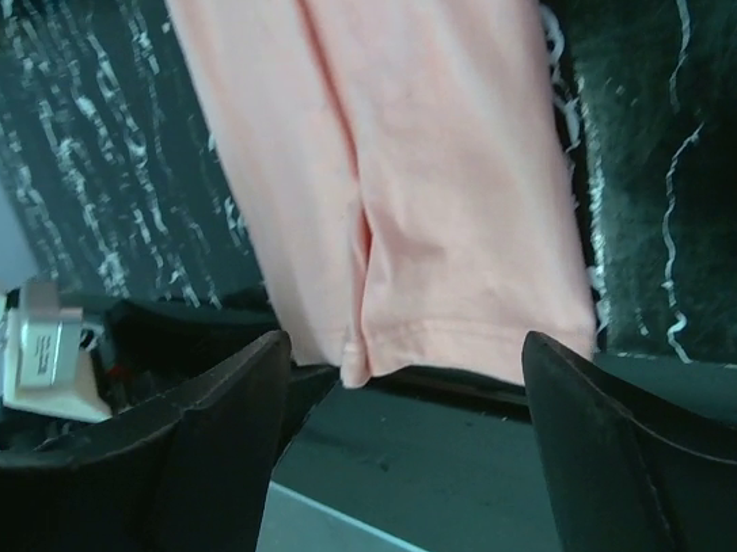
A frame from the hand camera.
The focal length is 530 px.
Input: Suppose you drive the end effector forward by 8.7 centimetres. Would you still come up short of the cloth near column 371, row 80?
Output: yes
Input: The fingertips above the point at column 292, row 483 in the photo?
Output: Yes.
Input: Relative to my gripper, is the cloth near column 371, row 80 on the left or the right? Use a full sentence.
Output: To grasp the cloth near column 371, row 80, the jaws have to slide left.
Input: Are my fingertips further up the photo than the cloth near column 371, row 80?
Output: No.
